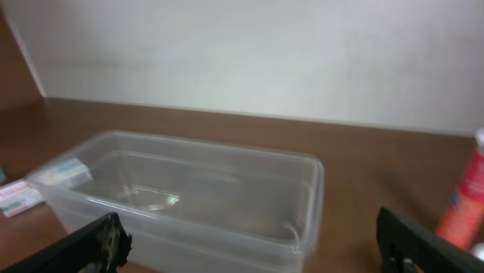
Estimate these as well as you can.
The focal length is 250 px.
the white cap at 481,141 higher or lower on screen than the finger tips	Higher
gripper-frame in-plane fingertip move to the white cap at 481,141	Right: 226 millimetres, down: 29 millimetres
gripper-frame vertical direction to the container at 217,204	Down
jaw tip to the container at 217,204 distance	277 millimetres
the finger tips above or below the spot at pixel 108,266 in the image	Above
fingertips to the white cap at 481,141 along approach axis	136 millimetres
